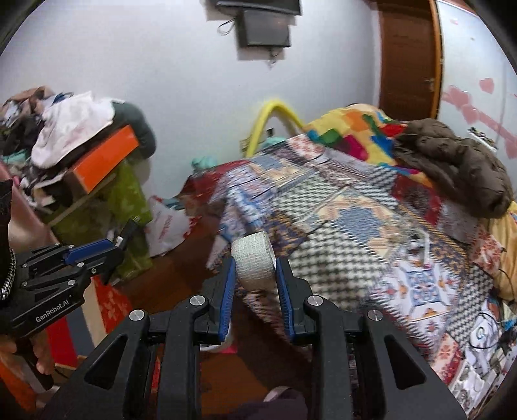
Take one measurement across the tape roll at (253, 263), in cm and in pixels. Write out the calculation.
Real size ≈ 3.6 cm
Edges: (248, 236), (262, 289)
Apparent size = sqrt((262 - 248)^2 + (289 - 236)^2) = 55 px
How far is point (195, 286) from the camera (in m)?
0.882
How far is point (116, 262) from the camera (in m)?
0.156
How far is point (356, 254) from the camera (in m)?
0.388
